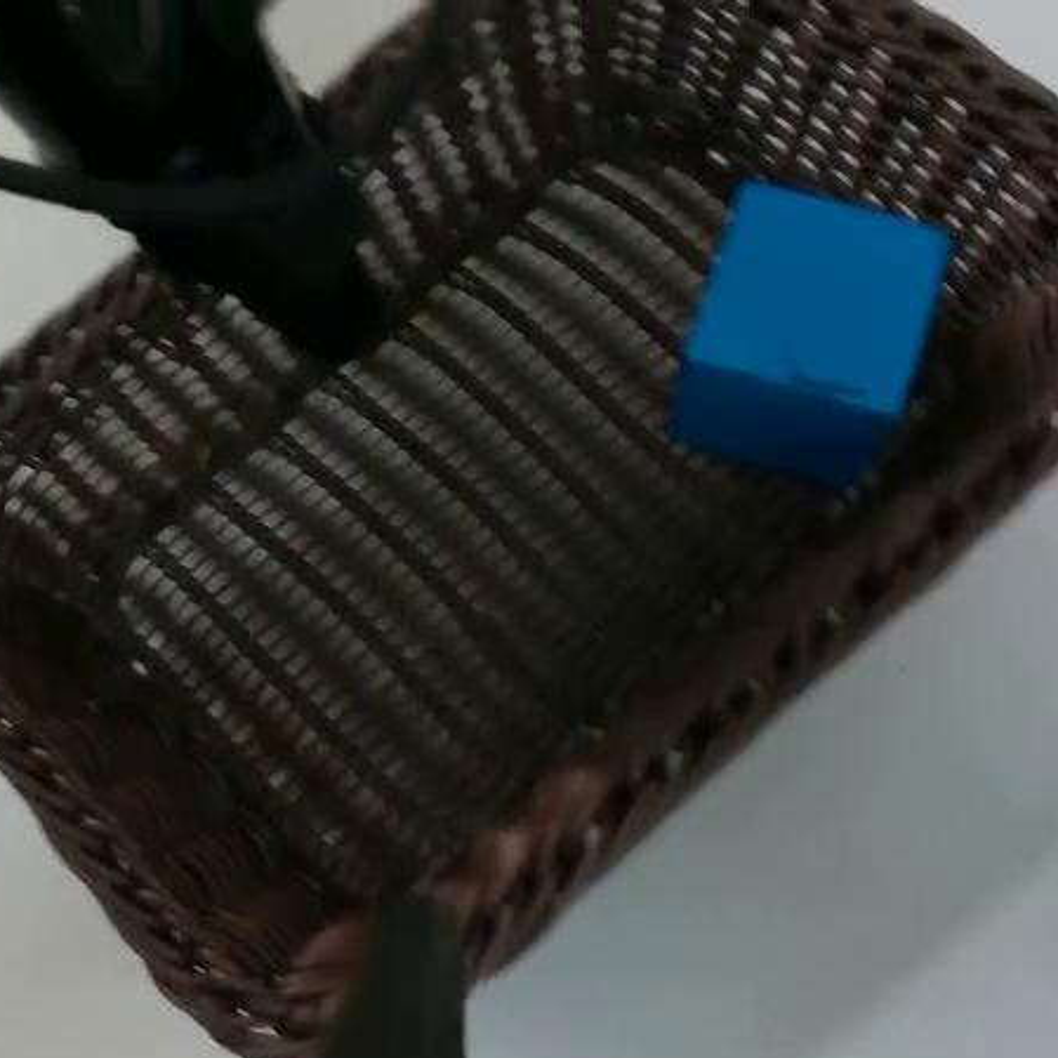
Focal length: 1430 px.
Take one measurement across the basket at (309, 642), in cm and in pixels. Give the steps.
Real size ≈ 33.5 cm
Edge pixels: (40, 821), (1020, 78)
Size in pixels = sqrt((1020 - 40)^2 + (821 - 78)^2) = 1230 px
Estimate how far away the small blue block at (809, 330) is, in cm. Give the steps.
Real size ≈ 8.0 cm
Edge pixels: (771, 468), (846, 203)
Size in pixels = sqrt((846 - 771)^2 + (468 - 203)^2) = 275 px
Depth = focal length * real size / size in pixels = 1430 * 8.0 / 275 = 41.6 cm
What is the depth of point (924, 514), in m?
0.332
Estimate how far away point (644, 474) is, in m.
0.458
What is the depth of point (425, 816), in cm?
42.3
